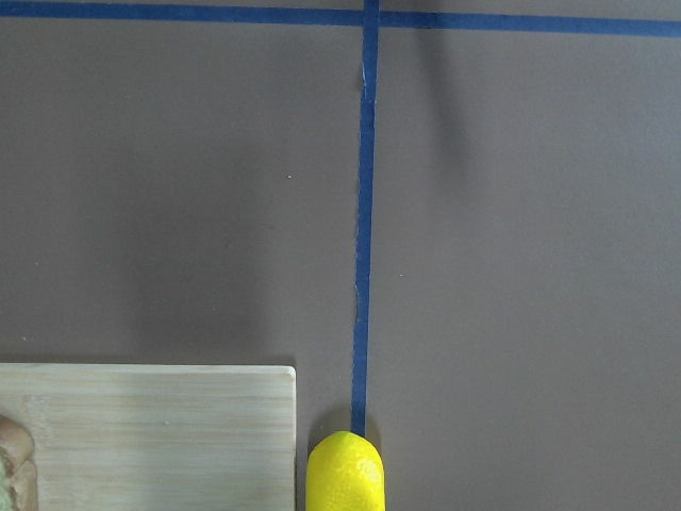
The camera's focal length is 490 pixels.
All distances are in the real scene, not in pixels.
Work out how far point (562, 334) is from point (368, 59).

roughly 234 mm

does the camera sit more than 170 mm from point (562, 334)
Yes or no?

yes

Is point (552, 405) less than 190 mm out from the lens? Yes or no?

no

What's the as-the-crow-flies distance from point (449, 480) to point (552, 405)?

roughly 92 mm

